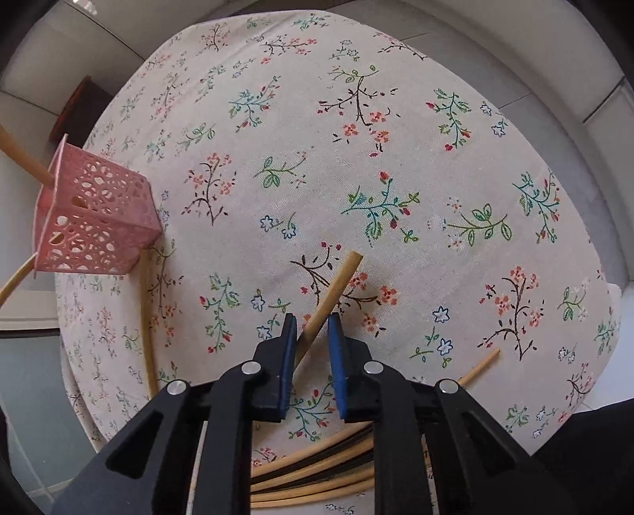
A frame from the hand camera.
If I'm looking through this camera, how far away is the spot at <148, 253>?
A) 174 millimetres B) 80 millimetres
A) 174 millimetres
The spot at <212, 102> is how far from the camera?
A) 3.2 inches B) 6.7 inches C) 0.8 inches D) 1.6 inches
B) 6.7 inches
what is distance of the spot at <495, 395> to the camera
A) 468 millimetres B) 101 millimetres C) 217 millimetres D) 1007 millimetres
B) 101 millimetres
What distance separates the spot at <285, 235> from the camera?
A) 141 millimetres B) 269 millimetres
A) 141 millimetres
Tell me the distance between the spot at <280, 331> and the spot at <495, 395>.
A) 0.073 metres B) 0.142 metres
B) 0.142 metres
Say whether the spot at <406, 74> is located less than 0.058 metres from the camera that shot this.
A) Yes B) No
B) No
